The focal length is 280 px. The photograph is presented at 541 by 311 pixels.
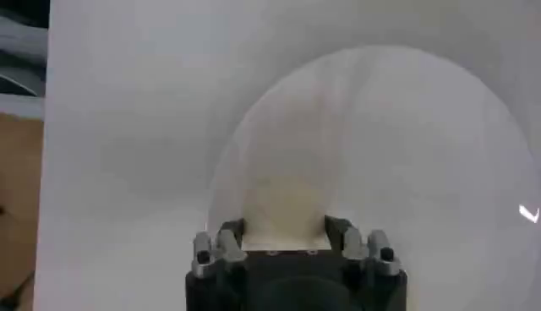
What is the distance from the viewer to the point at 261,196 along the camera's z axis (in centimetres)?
23.8

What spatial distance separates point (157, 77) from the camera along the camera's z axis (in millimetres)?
234

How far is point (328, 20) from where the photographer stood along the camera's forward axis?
24.8cm

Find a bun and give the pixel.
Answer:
(283, 207)

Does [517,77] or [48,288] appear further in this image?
[517,77]

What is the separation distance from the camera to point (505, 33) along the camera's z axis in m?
0.267

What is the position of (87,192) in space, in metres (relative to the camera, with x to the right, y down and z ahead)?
(-0.156, 0.028, 0.230)

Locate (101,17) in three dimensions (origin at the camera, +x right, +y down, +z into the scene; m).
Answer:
(-0.143, -0.119, 0.227)

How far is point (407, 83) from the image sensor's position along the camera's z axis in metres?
0.241

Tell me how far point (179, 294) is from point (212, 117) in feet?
0.519

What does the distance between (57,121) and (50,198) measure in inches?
2.53

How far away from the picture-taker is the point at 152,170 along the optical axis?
235 mm

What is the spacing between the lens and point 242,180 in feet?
0.767

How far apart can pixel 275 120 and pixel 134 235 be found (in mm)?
156

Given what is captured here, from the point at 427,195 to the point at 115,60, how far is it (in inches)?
12.00

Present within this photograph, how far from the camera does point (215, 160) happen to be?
241 mm

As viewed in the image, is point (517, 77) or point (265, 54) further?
point (517, 77)
